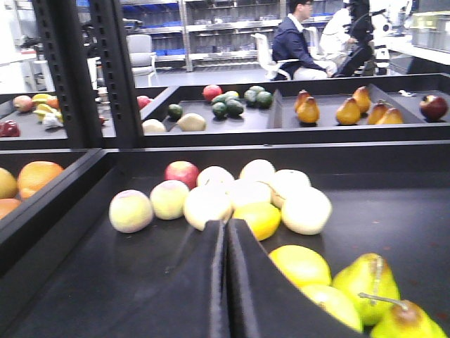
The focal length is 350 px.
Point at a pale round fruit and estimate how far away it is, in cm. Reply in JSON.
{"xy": [306, 210], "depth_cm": 56.9}
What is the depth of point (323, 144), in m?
0.808
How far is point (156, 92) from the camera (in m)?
1.615
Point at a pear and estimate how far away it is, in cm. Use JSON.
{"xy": [347, 113], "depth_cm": 111.3}
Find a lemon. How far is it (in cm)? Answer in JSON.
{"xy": [261, 216], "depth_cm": 57.4}
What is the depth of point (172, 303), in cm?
6.9
